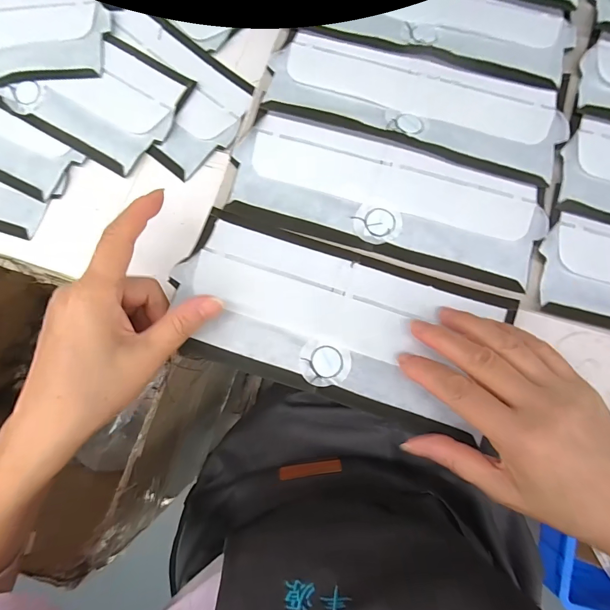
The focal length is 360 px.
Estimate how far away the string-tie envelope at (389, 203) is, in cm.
27.8
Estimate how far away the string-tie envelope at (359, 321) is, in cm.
25.8
